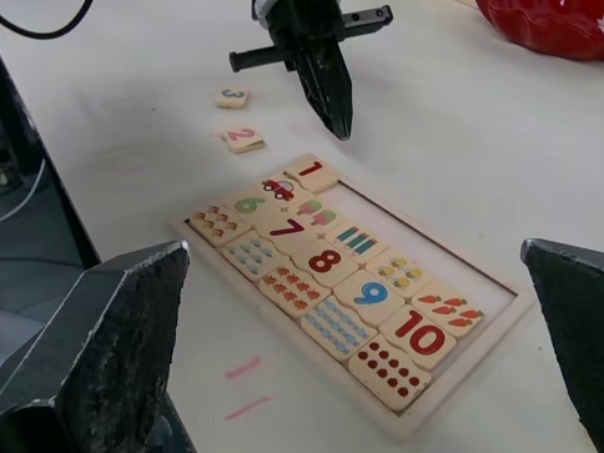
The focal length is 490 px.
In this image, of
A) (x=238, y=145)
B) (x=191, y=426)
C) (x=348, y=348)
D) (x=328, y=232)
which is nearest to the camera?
(x=191, y=426)

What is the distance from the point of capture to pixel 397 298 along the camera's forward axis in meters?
0.282

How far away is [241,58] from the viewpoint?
37.9 cm

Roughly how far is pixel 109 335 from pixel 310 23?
323 mm

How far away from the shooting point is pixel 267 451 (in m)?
0.218

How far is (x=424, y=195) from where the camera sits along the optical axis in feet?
1.181

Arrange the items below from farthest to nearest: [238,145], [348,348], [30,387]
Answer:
1. [238,145]
2. [348,348]
3. [30,387]

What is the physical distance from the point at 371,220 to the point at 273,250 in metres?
0.073

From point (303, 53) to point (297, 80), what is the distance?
0.135m

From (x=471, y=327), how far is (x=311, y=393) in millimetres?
97

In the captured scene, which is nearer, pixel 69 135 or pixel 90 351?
pixel 90 351

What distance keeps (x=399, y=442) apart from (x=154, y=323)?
6.97 inches

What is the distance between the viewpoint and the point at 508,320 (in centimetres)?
27.5

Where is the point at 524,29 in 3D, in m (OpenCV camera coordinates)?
(0.258, -0.228, 0.552)

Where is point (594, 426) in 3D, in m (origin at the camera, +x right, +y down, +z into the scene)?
(0.048, 0.033, 0.079)

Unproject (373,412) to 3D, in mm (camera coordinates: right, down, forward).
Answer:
(35, 90, 233)

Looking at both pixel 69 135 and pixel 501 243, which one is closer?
pixel 501 243

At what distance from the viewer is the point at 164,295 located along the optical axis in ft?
0.294

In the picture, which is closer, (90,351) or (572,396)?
(90,351)

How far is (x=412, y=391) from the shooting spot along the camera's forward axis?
0.239m

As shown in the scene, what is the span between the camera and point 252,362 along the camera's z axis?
0.829 ft

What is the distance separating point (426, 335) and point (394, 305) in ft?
0.082

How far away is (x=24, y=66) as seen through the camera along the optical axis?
50.5cm
